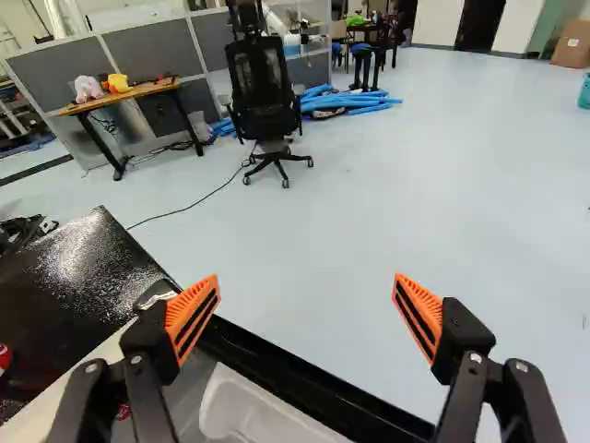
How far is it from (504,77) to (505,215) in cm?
405.2

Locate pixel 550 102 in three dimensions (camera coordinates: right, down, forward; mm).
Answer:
(3173, -1656, 2707)

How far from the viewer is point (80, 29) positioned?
2300 millimetres

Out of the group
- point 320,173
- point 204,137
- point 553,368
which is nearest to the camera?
point 553,368

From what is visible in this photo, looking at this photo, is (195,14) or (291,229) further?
(195,14)

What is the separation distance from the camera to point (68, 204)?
2.063m

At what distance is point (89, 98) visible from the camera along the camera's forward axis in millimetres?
1970

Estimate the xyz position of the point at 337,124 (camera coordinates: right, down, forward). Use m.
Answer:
(0.425, -1.357, 2.790)

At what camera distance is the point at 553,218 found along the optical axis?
132.7 cm

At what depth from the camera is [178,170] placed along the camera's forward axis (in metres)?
2.323

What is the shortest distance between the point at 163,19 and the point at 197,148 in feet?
3.974

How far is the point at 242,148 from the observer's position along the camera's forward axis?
2.556 metres

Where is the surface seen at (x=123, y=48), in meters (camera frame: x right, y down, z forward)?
(-1.778, -1.803, 2.094)

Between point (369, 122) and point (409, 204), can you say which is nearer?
point (409, 204)

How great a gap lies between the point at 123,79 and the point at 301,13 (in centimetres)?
220.5

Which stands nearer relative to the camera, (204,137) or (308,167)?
(308,167)

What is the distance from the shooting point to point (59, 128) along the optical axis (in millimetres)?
2244

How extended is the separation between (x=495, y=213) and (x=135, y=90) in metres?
3.123

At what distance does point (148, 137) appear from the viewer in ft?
8.544

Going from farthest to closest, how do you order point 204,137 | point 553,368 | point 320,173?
point 204,137, point 320,173, point 553,368

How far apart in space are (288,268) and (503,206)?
148.6cm

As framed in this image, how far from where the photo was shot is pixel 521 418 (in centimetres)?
8.2

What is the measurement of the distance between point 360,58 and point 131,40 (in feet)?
9.192
